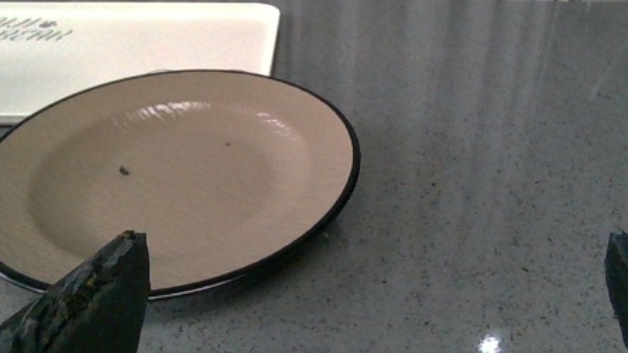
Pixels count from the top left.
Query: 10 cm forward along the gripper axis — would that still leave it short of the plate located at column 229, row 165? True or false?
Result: True
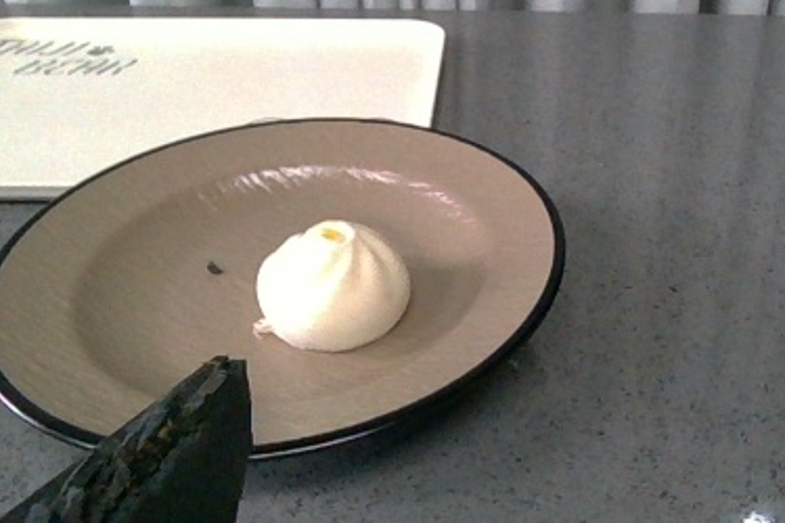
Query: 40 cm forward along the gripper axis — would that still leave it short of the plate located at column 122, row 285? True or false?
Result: False
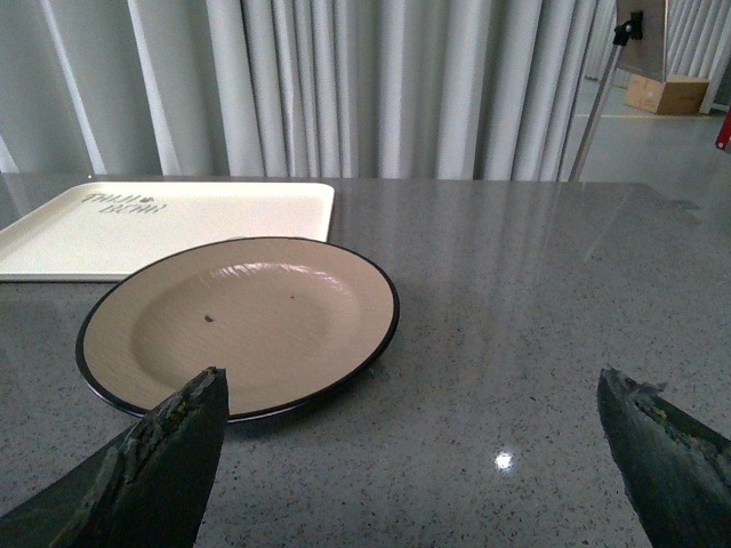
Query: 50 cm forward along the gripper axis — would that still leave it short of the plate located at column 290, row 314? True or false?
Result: False
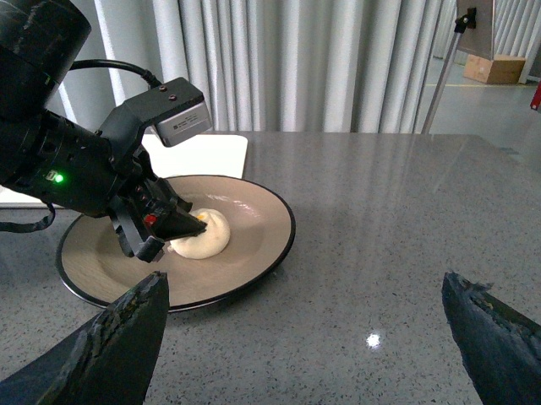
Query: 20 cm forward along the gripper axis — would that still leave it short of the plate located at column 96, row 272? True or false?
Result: False
